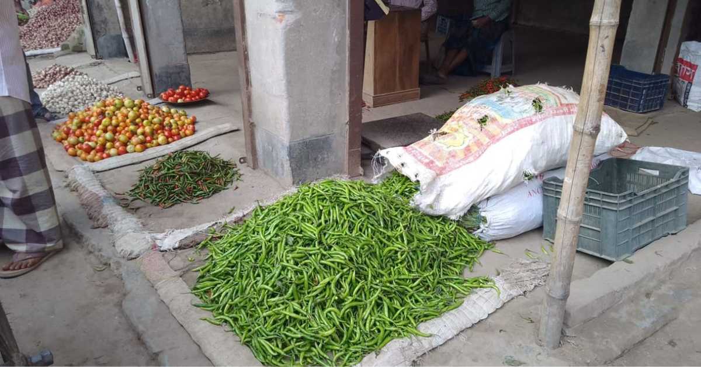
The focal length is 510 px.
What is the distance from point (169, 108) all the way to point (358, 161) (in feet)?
9.92

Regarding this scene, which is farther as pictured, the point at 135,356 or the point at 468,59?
the point at 468,59

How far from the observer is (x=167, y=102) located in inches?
285

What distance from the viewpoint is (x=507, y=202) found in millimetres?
3826

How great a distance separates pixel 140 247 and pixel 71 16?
1307 cm

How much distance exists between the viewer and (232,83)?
8.79 meters

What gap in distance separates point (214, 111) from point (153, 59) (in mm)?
1428

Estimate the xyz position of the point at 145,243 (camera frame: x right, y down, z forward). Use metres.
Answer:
(-1.54, 0.45, 3.80)

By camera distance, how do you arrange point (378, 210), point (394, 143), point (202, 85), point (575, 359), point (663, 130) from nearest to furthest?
point (575, 359) < point (378, 210) < point (394, 143) < point (663, 130) < point (202, 85)

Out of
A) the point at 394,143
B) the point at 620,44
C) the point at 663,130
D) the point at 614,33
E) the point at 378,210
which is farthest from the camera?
the point at 620,44

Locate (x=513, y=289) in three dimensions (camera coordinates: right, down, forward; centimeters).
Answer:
(108, 70, 334)

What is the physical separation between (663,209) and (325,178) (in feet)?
9.17

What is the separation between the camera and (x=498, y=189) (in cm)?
374

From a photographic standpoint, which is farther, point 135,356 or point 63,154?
point 63,154

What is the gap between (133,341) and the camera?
3.10 meters

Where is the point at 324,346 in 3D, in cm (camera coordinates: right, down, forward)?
(-15, 91, 284)

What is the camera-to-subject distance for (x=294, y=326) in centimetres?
291

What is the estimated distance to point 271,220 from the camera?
11.4 feet

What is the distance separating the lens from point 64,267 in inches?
151

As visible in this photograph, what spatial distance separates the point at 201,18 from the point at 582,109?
34.6 feet

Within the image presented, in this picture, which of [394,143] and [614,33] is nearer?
[614,33]

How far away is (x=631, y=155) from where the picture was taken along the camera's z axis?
197 inches

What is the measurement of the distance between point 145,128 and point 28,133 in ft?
7.16
